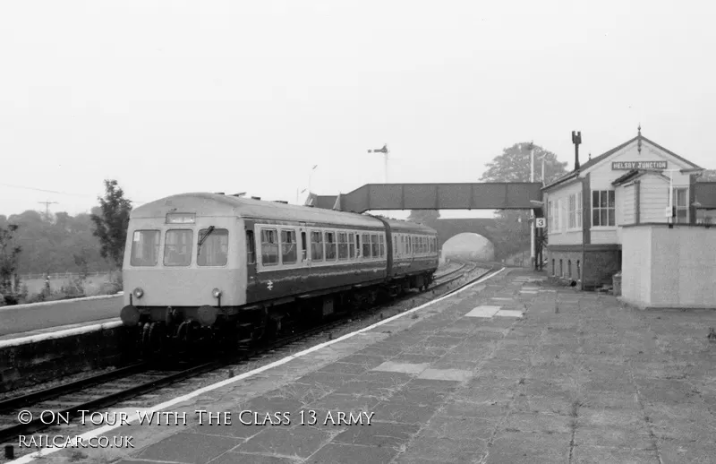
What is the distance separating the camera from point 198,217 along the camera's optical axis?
492 inches

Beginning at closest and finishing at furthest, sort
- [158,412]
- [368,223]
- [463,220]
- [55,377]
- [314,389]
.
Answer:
[158,412]
[314,389]
[55,377]
[368,223]
[463,220]

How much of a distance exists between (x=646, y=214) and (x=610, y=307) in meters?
5.53

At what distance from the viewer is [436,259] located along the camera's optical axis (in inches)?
1266

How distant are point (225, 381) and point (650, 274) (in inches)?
507

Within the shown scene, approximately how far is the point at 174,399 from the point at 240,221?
5030mm

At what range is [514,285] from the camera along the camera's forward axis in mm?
28391

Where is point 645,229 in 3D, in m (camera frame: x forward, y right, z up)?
(18.06, 7.58, 0.06)

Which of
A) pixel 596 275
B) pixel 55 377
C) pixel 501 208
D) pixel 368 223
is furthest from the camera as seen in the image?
pixel 501 208

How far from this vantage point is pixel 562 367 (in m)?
9.87

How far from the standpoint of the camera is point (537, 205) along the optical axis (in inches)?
1506

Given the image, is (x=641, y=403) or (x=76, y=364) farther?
(x=76, y=364)

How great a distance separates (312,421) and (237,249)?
19.0 ft

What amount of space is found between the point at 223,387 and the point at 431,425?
9.66ft

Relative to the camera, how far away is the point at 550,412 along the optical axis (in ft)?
24.1

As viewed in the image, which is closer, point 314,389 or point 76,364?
point 314,389

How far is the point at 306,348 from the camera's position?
14008 millimetres

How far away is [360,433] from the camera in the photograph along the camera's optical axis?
6.57 metres

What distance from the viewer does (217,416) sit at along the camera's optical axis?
7.03 m

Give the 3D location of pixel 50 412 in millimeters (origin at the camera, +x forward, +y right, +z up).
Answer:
(8016, -3596, -2109)

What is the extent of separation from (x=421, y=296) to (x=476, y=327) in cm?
1226

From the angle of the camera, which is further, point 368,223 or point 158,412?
point 368,223

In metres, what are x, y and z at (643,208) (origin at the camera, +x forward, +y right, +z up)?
(22.58, 9.42, 0.78)
